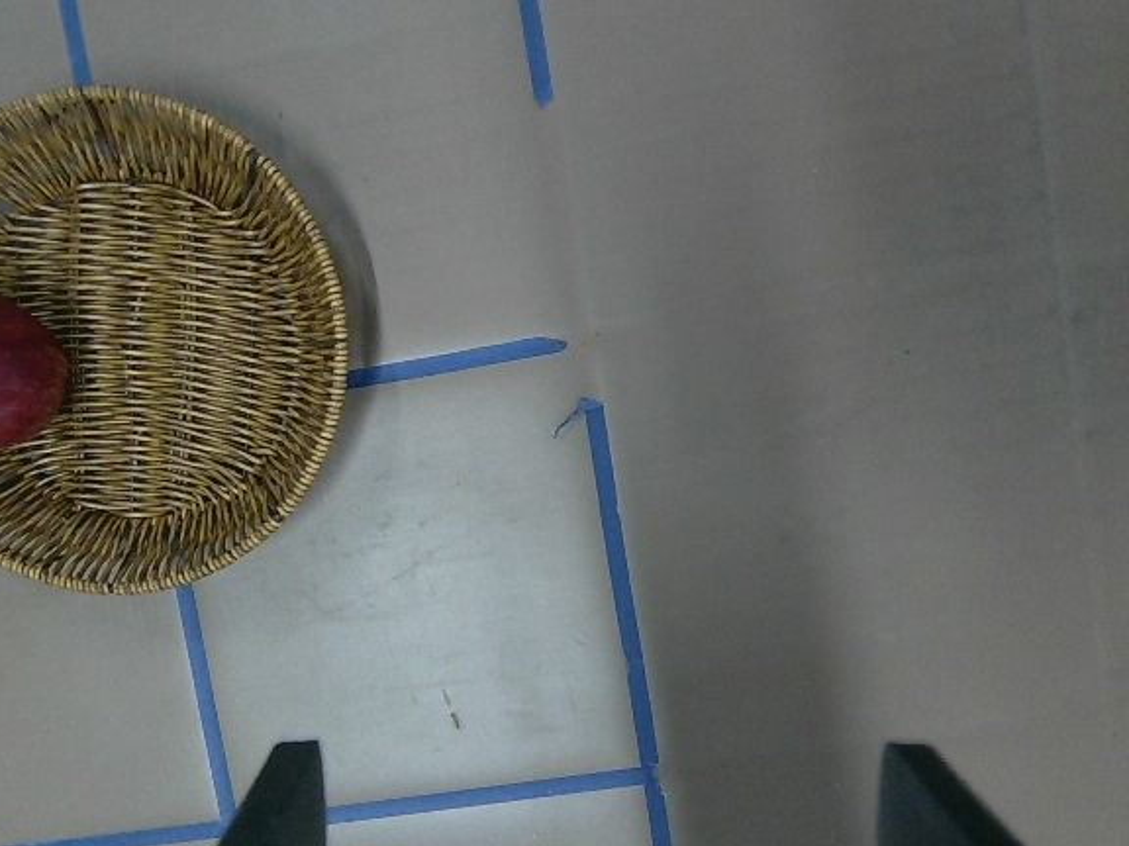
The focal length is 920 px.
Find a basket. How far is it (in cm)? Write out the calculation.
Pixel: (112, 210)
Opposite edges: (110, 89), (110, 592)
Size in the image = 592 − 89 = 503 px
Actual size ≈ 25.2 cm
Depth = focal length × actual size ÷ size in the image = 920 × 25.2 ÷ 503 = 46.1 cm
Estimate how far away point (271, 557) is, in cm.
50.2
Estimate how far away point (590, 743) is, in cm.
50.3
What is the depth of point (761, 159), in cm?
45.6
